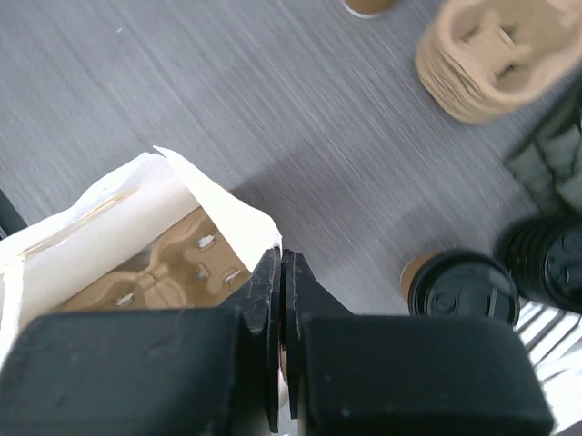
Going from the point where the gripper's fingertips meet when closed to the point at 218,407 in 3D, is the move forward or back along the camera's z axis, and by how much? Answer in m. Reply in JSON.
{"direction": "back", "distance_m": 0.115}

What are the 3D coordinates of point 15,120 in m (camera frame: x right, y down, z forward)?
(-0.314, -0.111, 0.400)

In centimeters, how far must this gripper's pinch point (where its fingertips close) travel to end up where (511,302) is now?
22.3

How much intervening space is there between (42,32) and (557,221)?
0.569m

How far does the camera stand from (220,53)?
39.0 centimetres

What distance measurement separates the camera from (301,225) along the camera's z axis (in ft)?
1.276

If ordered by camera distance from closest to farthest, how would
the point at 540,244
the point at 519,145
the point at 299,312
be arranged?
the point at 299,312 → the point at 540,244 → the point at 519,145

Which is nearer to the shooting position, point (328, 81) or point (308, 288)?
point (308, 288)

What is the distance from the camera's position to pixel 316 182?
38.8 centimetres

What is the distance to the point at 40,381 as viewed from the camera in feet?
0.101

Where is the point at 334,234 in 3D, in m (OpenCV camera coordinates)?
(0.045, 0.019, 0.388)

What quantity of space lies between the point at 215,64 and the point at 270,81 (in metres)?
0.065

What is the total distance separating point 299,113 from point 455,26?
165 mm

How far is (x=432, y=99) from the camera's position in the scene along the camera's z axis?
382 millimetres

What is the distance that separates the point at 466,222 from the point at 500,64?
0.158m

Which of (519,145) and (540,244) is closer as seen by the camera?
(540,244)

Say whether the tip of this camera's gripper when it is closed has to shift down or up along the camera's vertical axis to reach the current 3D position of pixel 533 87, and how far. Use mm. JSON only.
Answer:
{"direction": "up", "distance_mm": 121}

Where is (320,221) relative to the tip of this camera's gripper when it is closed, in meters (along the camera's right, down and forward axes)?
(0.033, -0.014, 0.239)

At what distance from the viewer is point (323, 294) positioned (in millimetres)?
96

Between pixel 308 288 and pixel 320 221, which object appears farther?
pixel 320 221

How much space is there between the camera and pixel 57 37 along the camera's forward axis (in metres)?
0.397

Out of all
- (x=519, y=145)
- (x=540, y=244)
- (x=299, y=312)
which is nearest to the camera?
(x=299, y=312)

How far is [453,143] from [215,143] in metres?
0.259

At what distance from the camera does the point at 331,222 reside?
15.26 inches

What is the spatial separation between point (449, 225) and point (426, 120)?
0.117 m

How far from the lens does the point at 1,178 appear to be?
401mm

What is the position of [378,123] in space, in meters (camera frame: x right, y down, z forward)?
(0.093, -0.102, 0.385)
